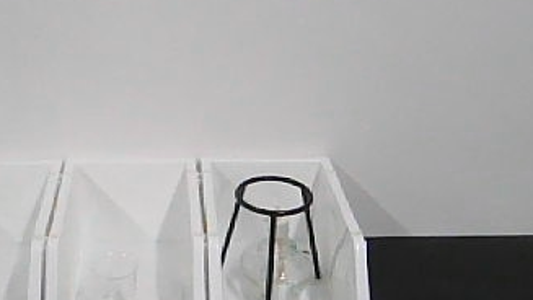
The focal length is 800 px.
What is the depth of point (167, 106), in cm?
92.5
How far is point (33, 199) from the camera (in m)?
0.95
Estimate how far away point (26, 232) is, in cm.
96.8
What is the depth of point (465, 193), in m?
0.98
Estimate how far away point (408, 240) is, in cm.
99.7
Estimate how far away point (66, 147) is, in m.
0.94
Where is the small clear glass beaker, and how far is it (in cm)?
(118, 269), 92.0 cm
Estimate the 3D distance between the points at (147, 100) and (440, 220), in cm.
39.8
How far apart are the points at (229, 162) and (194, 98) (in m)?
0.09
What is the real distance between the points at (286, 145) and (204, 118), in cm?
10.2
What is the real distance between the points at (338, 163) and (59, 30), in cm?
35.9
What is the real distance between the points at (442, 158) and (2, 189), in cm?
52.6
